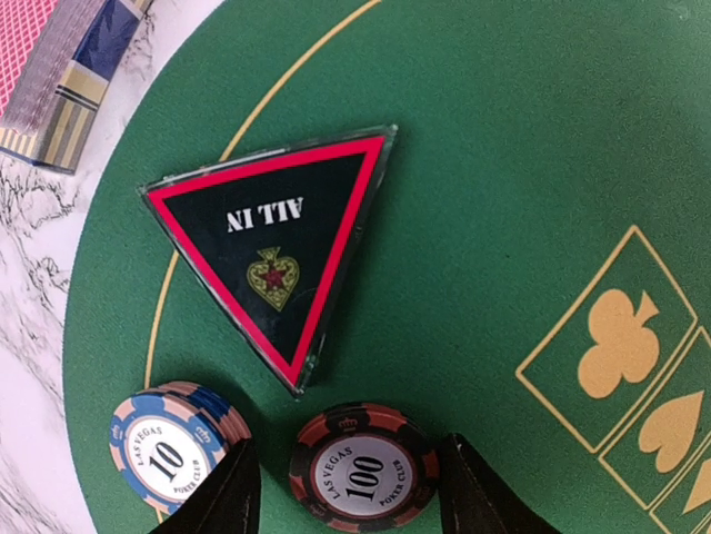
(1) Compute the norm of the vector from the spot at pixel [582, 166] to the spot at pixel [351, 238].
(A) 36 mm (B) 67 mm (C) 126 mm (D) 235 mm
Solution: (B) 67 mm
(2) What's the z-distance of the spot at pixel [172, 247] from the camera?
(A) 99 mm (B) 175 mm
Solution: (A) 99 mm
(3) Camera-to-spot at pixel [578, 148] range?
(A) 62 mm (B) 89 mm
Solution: (B) 89 mm
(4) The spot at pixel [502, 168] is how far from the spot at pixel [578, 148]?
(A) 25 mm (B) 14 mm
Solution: (A) 25 mm
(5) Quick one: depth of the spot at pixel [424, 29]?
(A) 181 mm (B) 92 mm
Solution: (B) 92 mm
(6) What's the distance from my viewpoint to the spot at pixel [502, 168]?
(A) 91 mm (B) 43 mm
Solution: (A) 91 mm
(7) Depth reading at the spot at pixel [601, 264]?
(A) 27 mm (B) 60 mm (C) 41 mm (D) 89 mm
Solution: (D) 89 mm
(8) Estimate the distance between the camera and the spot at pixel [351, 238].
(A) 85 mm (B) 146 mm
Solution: (A) 85 mm
